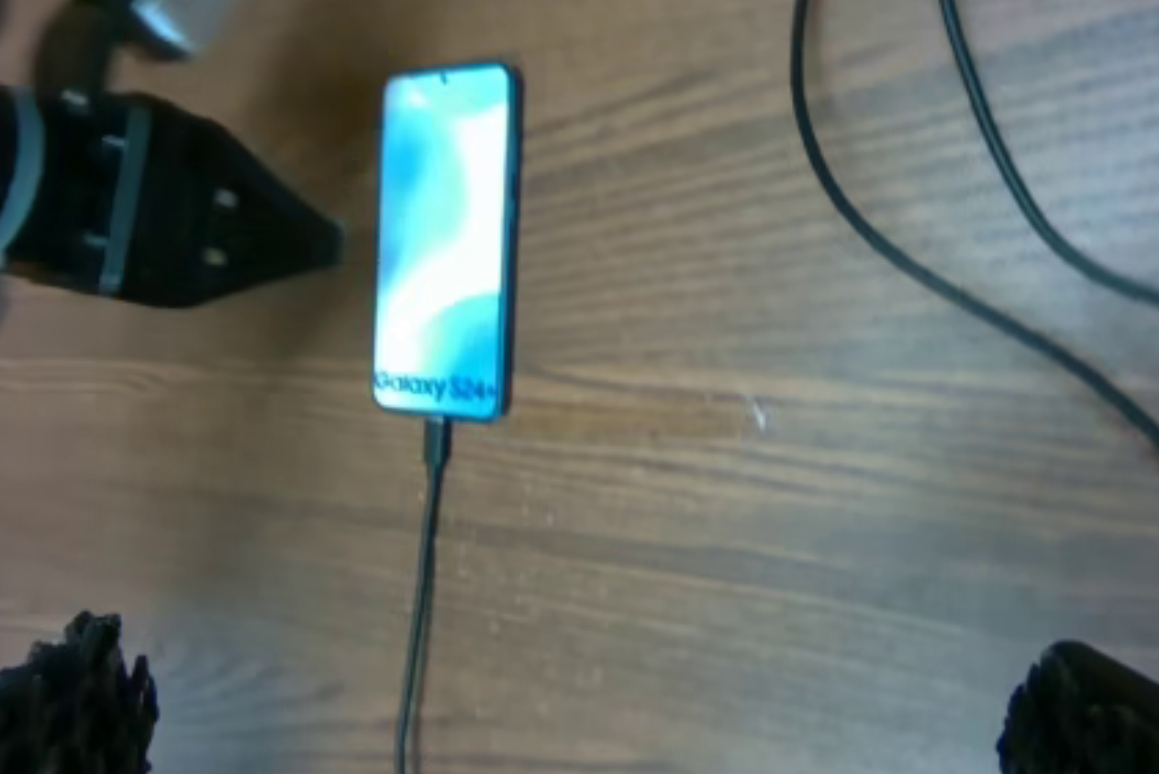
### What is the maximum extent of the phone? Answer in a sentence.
The estimated length of the phone is 6.2 inches.

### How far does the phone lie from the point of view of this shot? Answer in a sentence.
The estimated depth of the phone from the camera is 15.9 inches.

